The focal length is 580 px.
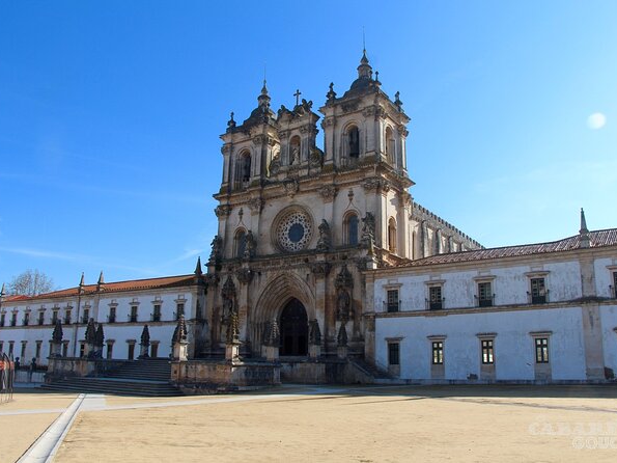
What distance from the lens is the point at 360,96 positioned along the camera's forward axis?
46707 mm

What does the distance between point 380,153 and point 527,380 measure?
64.8 ft

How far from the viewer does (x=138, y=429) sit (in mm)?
14484

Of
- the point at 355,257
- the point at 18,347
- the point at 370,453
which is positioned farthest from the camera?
the point at 18,347

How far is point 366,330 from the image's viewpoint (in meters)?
39.3

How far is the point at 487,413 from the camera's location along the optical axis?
17.6m

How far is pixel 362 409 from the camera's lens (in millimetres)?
19794

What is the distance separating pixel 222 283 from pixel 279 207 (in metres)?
8.09

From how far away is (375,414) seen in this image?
59.5 feet

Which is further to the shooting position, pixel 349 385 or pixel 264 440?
pixel 349 385

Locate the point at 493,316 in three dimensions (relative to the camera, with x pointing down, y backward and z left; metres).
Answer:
(5.11, -34.94, -11.17)

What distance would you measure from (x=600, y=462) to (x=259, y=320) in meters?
38.2

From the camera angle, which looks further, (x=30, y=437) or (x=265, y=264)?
(x=265, y=264)

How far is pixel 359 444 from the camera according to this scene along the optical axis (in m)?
11.9

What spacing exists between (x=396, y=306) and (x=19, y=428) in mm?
27382

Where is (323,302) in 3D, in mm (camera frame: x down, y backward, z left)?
(5203, -42429, -1067)

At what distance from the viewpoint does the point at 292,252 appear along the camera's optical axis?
1801 inches

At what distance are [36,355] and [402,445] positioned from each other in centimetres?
5998

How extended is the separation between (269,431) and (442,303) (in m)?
24.8

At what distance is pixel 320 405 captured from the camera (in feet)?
70.3

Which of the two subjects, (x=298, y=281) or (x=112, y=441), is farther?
(x=298, y=281)

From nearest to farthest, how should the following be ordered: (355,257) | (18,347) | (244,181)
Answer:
(355,257)
(244,181)
(18,347)

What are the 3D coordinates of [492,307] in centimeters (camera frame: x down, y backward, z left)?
(461, -3494, -1111)
